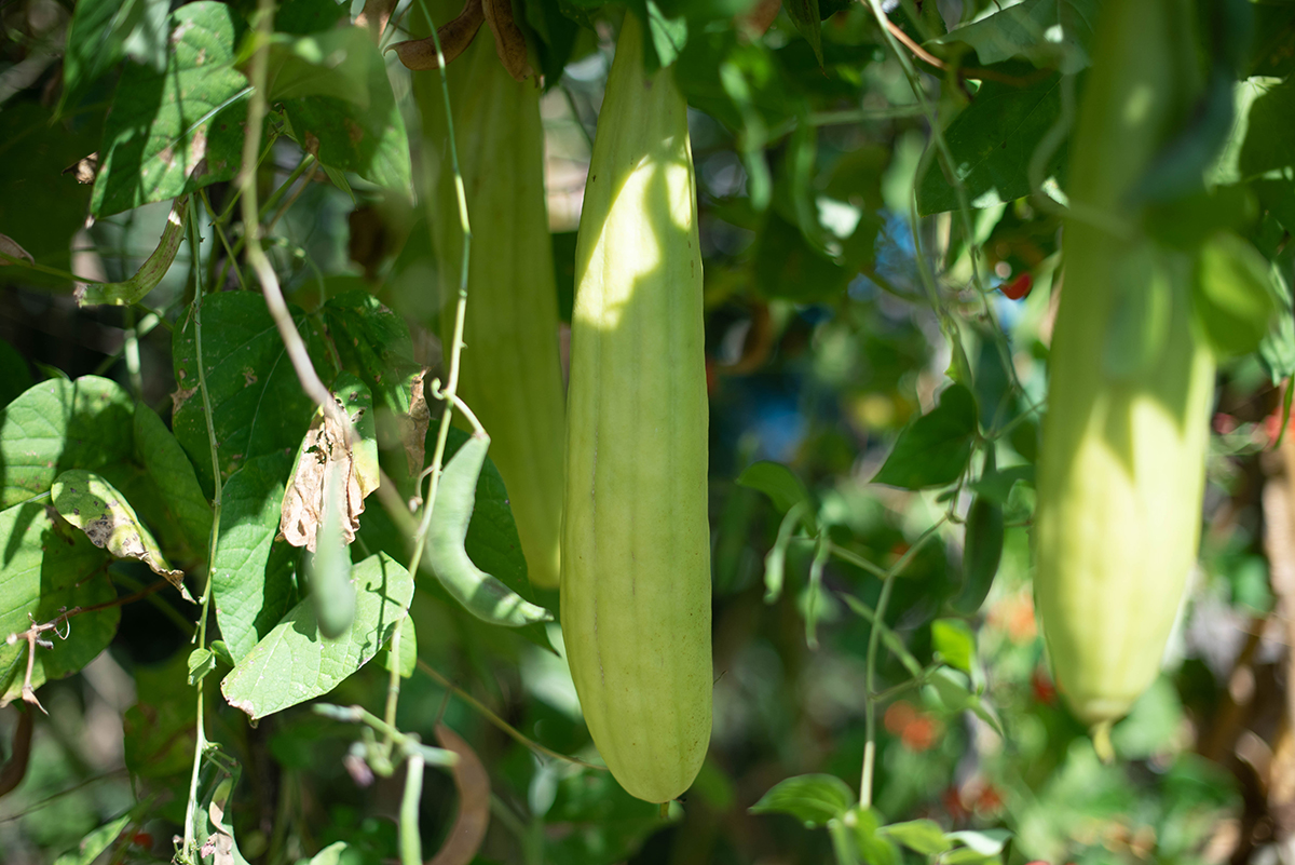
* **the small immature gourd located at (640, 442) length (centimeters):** 34
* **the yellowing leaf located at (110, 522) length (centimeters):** 8
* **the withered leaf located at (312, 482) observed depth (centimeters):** 50
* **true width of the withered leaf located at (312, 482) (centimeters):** 3
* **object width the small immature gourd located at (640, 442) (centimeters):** 6
